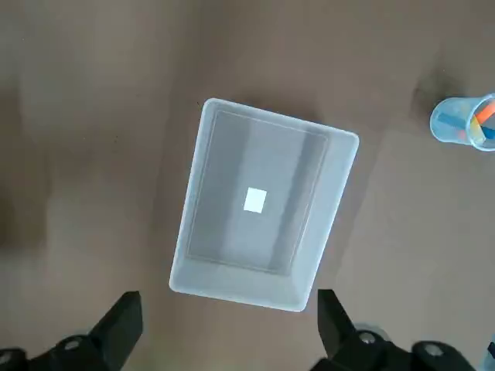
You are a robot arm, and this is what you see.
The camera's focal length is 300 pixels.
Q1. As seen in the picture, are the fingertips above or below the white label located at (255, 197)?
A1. below

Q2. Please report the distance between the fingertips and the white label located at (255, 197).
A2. 42.1 centimeters

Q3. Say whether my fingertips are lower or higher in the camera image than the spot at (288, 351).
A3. higher

